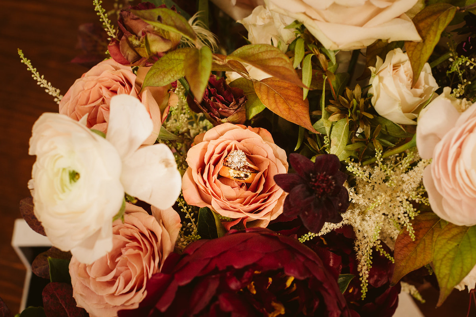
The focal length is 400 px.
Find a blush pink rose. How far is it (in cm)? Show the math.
Position in the image: (107, 88)
Edge pixels: (65, 93), (168, 99)
Size in the image = sqrt((168 - 65)^2 + (99 - 93)^2) = 103 px
Real size: about 6.0 cm
Depth = focal length * real size / size in the image = 400 * 6.0 / 103 = 23.3 cm
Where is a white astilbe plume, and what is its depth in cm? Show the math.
Position in the image: (381, 205)
Edge pixels: (362, 296), (409, 151)
Size in the image = sqrt((409 - 362)^2 + (296 - 151)^2) = 152 px
Real size: about 9.1 cm
Depth = focal length * real size / size in the image = 400 * 9.1 / 152 = 23.9 cm
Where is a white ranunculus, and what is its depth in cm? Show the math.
Position in the image: (97, 176)
Edge pixels: (43, 226), (152, 124)
Size in the image = sqrt((152 - 43)^2 + (226 - 124)^2) = 149 px
Real size: about 6.9 cm
Depth = focal length * real size / size in the image = 400 * 6.9 / 149 = 18.5 cm
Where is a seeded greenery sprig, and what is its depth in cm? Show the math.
Position in the image: (41, 79)
Edge pixels: (18, 49), (59, 100)
Size in the image = sqrt((59 - 18)^2 + (100 - 49)^2) = 65 px
Real size: about 4.2 cm
Depth = focal length * real size / size in the image = 400 * 4.2 / 65 = 25.8 cm
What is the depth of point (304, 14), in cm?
19.4
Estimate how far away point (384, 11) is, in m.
0.193
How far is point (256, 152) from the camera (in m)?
0.233
